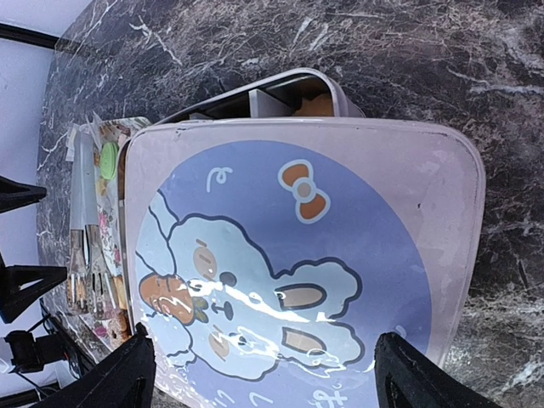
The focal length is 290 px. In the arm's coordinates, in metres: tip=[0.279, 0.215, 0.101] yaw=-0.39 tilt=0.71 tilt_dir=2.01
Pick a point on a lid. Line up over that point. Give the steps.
Lid: at (290, 240)
Where the gripper would land: (299, 327)
Error right in the picture ≈ -0.004 m
Error up in the picture ≈ 0.038 m
Picture right, in the arm's axes = (cos(yaw), sin(yaw)) = (cos(-0.39), sin(-0.39)) = (0.925, -0.380)
Picture up, in the arm's axes = (-sin(yaw), cos(yaw)) = (0.380, 0.925)
Move = error right * picture right + error up * picture up = -0.004 * (0.925, -0.380) + 0.038 * (0.380, 0.925) = (0.011, 0.037) m
New position = tip + move = (0.279, 0.215) + (0.011, 0.037) = (0.290, 0.252) m
Distance to move = sqrt(0.011^2 + 0.037^2) = 0.039 m
Already lined up (within 0.02 m)? 0.039 >= 0.02, so no
